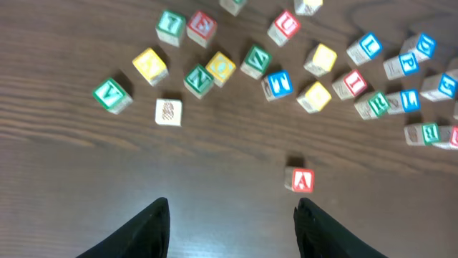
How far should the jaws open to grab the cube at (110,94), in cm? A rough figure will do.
4 cm.
